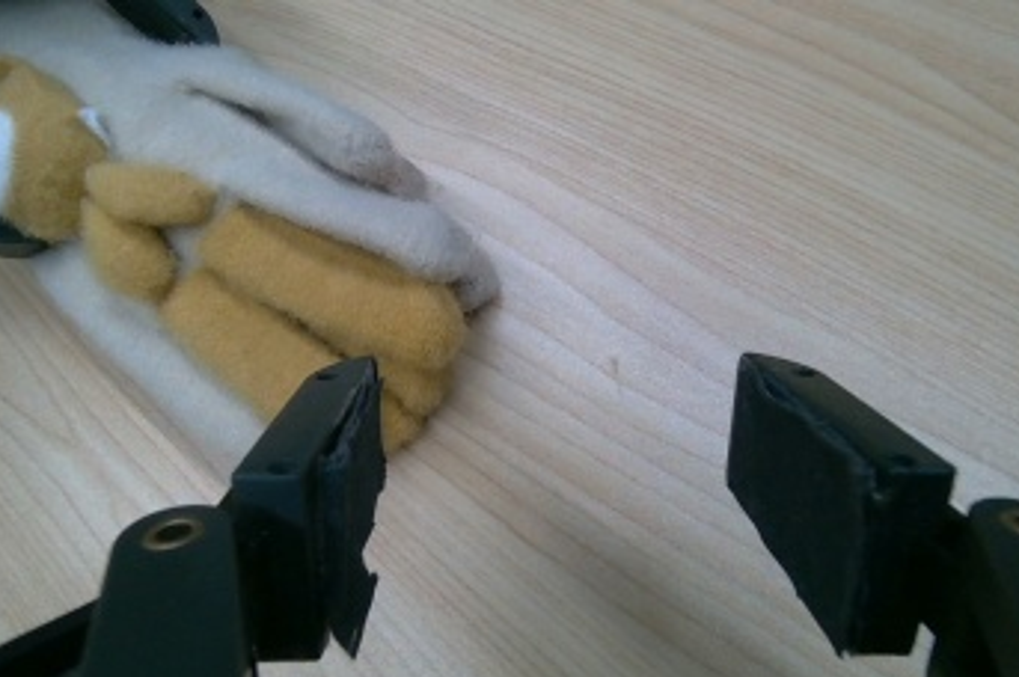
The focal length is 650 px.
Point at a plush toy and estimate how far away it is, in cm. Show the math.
Location: (132, 141)
Edge pixels: (71, 317), (302, 86)
Size in pixels = sqrt((302 - 71)**2 + (317 - 86)**2) = 327 px
Real size ~ 8.6 cm
Distance from the camera = focal length * real size / size in pixels = 650 * 8.6 / 327 = 17.1 cm
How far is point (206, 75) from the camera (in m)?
0.164
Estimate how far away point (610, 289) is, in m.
0.172
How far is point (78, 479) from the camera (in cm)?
16.6
